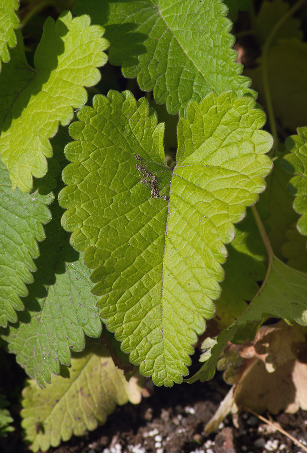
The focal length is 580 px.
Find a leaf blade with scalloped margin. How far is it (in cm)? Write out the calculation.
Location: (158, 222)
Opposite edges: (142, 372), (192, 103)
Size in pixels = sqrt((192 - 142)^2 + (372 - 103)^2) = 274 px
True size: about 5.2 cm
Depth = focal length * true size / size in pixels = 580 * 5.2 / 274 = 11.0 cm
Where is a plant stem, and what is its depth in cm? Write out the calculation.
Location: (263, 235)
Opposite edges: (253, 205), (270, 266)
Size in pixels = sqrt((270 - 253)^2 + (266 - 205)^2) = 63 px
True size: about 1.4 cm
Depth = focal length * true size / size in pixels = 580 * 1.4 / 63 = 12.9 cm
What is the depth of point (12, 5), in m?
0.108
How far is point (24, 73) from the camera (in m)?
0.119
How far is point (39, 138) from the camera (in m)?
0.109
